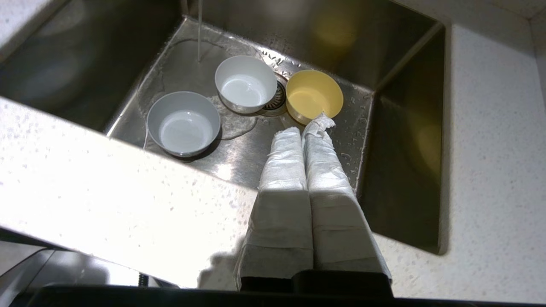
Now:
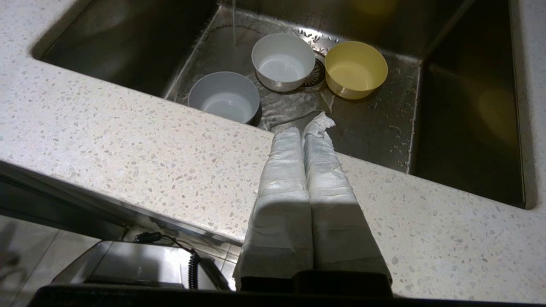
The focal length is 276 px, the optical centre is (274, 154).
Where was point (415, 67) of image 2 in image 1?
[368, 97]
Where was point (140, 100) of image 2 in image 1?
[97, 142]
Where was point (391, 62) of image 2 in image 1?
[347, 91]
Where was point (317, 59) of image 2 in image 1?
[279, 82]
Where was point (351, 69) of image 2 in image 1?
[310, 95]
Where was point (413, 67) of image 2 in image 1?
[367, 97]
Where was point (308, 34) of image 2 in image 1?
[272, 56]
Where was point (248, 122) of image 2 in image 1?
[208, 144]
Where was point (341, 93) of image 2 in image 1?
[299, 119]
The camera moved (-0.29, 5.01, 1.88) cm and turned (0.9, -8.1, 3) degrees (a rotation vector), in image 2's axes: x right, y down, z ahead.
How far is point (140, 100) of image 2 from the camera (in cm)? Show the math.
In image 1: (97, 142)
Lens distortion: small
Corrected for the turn = (97, 142) rotated by (-0.9, 8.1, -3) degrees = (148, 155)
Disparity in y = 155 − 100 = 55 px
Pixels from centre = 155 − 154 = 1 px
Depth = (focal length × move down − pixels from centre × move ahead) ÷ disparity = (276 × 5.01 − 1 × 1.88) ÷ 55 = (1382.76 − 1.88) ÷ 55 = 1380.88 ÷ 55 = 25.1 cm
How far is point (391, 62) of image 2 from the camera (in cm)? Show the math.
In image 1: (347, 91)
Lens distortion: small
Corrected for the turn = (347, 91) rotated by (-0.9, 8.1, -3) degrees = (387, 88)
Disparity in y = 88 − 62 = 26 px
Pixels from centre = 88 − 154 = -66 px
Depth = (focal length × move down − pixels from centre × move ahead) ÷ disparity = (276 × 5.01 − (-66) × 1.88) ÷ 26 = (1382.76 − (-124.08)) ÷ 26 = 1506.84 ÷ 26 = 58.0 cm
